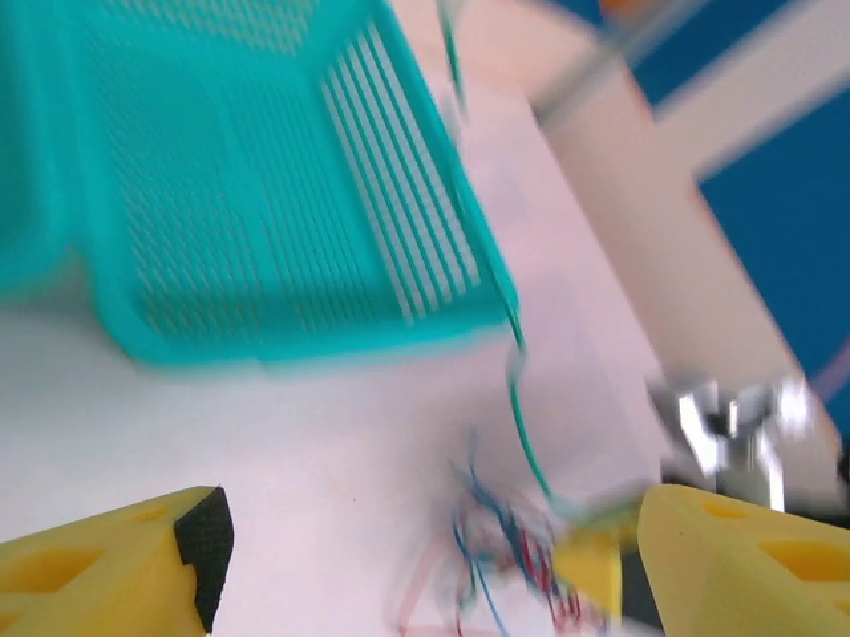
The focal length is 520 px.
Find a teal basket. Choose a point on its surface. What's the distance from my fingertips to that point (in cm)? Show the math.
Where the fingertips would meet: pixel (434, 512), depth ≈ 9.4 cm
Teal basket: pixel (243, 159), depth ≈ 41.2 cm
Ahead = object depth - fingertip depth = 41.2 - 9.4 = 31.8 cm
Right of the fingertips ≈ -14.6 cm
Down from the fingertips ≈ -16.0 cm
Straight-line distance = sqrt(ahead^2 + right^2 + down^2) = sqrt(31.8^2 + (-14.6)^2 + (-16.0)^2) = 38.5 cm
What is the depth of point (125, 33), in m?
0.39
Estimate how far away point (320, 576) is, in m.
0.31
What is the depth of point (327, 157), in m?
0.47
